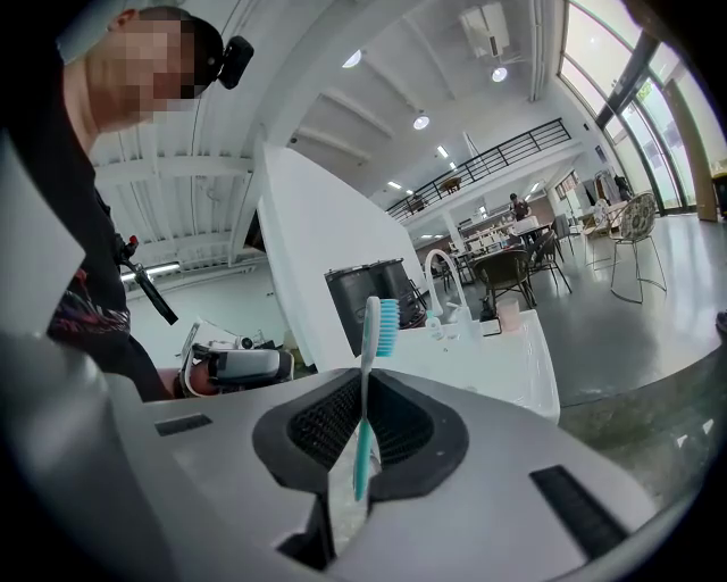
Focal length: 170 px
Q1. please estimate depth for pixel column 345, row 243
[m] Tell me briefly.
A1. 2.53 meters from the camera.

Q2. What's the distance to pixel column 353, row 198 from the camera position (m)? Tell me briefly.
A2. Looks like 3.20 meters.

Q3. Tell me how far into the scene pixel column 317, row 214 sits, measured from the camera. [m] Tell me briefly.
A3. Around 2.31 meters.

Q4. Relative to the camera, is pixel column 382, row 217 farther off than pixel column 256, row 234? Yes or no?
A4. yes

Q5. How far apart are pixel column 218, row 249 and pixel column 345, row 243 in real space, point to point (m)? Tell me briefly.
A5. About 2.89 meters, straight-line.

Q6. Find the depth of pixel column 218, row 249. [m] Tell me briefly.
A6. 3.00 meters from the camera.

Q7. For this image, determine the depth of pixel column 400, row 193. [m] Tell me briefly.
A7. Somewhere near 6.31 meters.

Q8. What is the Euclidean distance between pixel column 317, row 214 and pixel column 400, row 193 (m)? Answer in a sentence.
A8. They're about 5.21 meters apart.

